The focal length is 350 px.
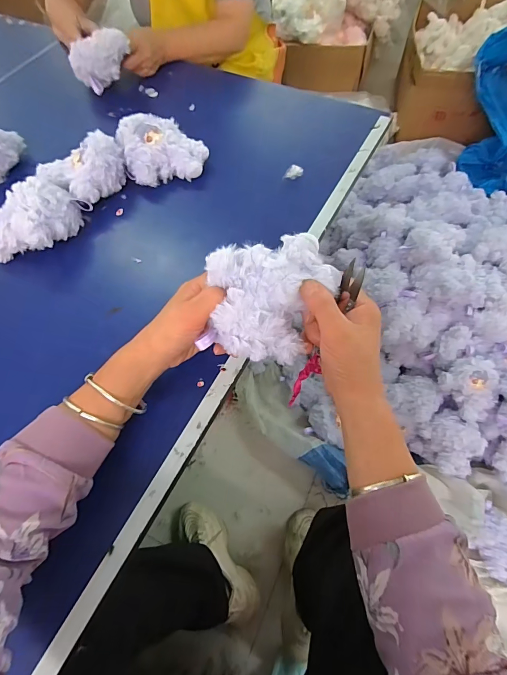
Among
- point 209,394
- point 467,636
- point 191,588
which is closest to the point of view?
point 467,636

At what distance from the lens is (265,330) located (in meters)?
0.329

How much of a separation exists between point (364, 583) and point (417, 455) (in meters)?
0.564

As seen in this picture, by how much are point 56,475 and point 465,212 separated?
41.62 inches

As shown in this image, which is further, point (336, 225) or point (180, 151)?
point (336, 225)

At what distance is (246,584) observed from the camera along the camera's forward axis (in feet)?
2.330

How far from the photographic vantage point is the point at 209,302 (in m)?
0.329

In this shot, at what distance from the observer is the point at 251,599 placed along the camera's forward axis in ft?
2.270

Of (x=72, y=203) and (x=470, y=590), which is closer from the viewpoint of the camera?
(x=470, y=590)

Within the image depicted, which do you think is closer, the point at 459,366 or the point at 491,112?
the point at 459,366

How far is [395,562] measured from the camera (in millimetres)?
276

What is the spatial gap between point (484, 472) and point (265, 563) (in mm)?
540

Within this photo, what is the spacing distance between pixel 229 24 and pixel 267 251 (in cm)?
66.5

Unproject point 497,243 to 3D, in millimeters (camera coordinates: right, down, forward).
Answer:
(561, -215, 800)

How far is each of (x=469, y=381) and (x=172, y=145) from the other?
0.717 meters

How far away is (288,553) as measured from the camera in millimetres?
755

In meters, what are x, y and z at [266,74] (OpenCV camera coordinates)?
(0.034, -0.668, 0.885)

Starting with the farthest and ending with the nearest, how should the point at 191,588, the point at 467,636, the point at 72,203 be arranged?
the point at 191,588 > the point at 72,203 > the point at 467,636

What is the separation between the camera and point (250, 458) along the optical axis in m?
0.888

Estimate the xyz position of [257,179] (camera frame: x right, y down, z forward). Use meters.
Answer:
(0.007, -0.252, 0.555)

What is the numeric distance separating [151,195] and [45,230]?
167 mm

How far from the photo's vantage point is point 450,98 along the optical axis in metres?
1.105

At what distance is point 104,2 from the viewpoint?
3.956 feet
